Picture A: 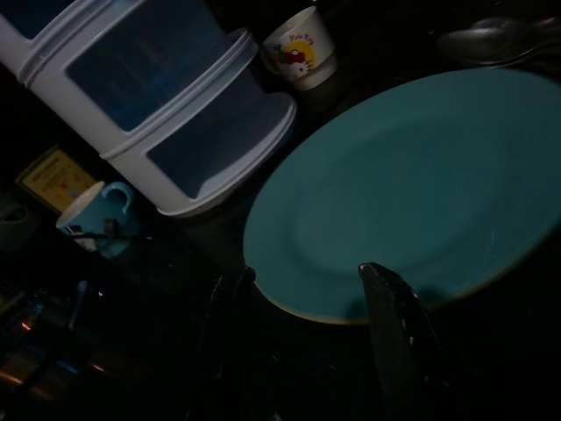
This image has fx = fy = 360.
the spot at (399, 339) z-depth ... 7.8 cm
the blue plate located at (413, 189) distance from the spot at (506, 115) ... 7.1 cm
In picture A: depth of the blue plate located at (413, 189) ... 23.5 cm
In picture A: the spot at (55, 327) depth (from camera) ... 41.5 cm
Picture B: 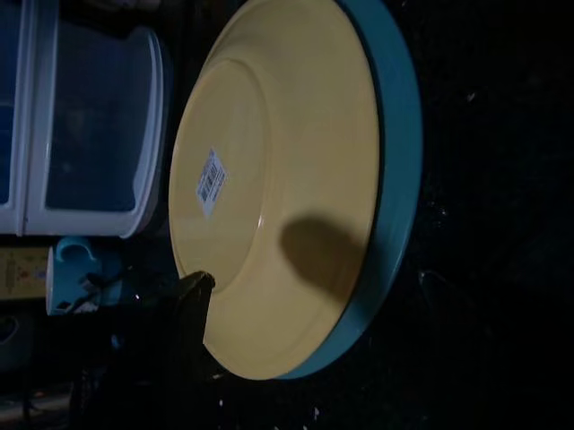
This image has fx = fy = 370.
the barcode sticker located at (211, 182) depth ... 23.4 cm
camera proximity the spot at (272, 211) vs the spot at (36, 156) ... The spot at (272, 211)
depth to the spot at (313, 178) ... 14.4 cm
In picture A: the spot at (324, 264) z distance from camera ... 23.3 cm
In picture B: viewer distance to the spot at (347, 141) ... 13.1 cm
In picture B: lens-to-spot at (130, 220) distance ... 37.6 cm
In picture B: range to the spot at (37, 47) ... 28.5 cm
